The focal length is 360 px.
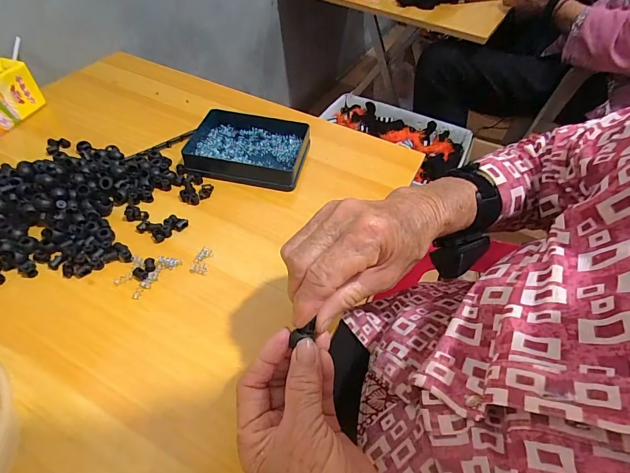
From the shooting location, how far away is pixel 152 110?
1.825 feet

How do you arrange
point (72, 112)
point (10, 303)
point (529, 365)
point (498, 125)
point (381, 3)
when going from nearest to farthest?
1. point (529, 365)
2. point (10, 303)
3. point (72, 112)
4. point (381, 3)
5. point (498, 125)

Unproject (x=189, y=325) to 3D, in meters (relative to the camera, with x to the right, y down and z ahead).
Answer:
(-0.117, 0.083, 0.333)

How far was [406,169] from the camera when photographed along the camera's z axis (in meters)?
0.498

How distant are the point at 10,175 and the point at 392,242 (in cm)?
44.1

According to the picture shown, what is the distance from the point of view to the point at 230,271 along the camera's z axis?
37.5 cm

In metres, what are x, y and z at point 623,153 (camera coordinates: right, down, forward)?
(0.218, -0.059, 0.252)

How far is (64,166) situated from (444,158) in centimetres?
78.4

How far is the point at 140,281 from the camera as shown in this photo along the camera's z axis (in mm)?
359

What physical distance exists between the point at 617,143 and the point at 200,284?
375mm

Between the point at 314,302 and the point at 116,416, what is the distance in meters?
0.192

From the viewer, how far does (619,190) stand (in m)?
0.224

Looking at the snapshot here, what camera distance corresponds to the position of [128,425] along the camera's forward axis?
0.911 feet

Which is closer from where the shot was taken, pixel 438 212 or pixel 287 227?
pixel 438 212

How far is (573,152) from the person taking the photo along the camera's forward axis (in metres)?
0.307

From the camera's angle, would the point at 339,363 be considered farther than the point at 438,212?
Yes

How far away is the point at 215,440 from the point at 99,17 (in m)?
0.727

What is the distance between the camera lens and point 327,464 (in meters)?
0.199

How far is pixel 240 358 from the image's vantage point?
1.037 feet

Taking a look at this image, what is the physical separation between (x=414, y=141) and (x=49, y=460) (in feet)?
2.974

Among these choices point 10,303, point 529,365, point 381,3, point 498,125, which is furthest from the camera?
point 498,125

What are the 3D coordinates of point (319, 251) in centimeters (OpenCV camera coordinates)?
(0.3, 1.0, 23.3)

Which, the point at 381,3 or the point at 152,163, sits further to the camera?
the point at 381,3
